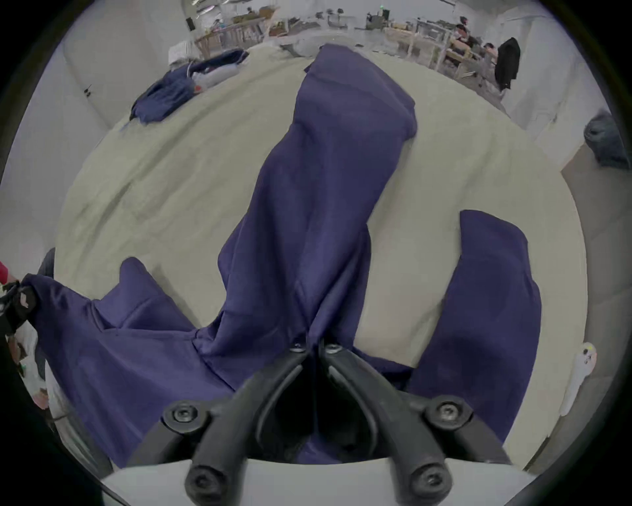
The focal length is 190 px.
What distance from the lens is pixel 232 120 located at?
0.611ft

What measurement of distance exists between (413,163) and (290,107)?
0.164 metres

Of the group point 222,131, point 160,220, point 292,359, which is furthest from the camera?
point 222,131

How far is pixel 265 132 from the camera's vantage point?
170 millimetres

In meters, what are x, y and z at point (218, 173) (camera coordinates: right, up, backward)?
(-0.093, 0.077, -0.153)

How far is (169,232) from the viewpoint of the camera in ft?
0.475

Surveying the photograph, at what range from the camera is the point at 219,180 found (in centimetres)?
15.0

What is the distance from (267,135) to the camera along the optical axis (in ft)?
0.550

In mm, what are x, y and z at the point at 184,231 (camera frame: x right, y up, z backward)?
(-122, 21, -145)

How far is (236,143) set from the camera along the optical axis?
16.7 cm

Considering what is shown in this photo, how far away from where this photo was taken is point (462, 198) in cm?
13.5

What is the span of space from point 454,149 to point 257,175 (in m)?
0.220

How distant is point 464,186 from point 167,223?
293 millimetres

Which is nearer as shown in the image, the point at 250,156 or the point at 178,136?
the point at 250,156

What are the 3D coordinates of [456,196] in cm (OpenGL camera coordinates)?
(12.8, 5.3, -13.5)

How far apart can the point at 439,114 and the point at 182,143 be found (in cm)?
36.7

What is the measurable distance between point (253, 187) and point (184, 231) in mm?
78

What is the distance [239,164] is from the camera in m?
0.155

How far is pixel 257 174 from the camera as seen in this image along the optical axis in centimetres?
14.9

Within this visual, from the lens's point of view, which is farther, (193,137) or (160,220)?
(193,137)

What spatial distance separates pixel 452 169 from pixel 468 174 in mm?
23

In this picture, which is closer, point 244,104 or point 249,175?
point 249,175

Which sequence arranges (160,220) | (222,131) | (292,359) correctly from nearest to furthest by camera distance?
(292,359)
(160,220)
(222,131)
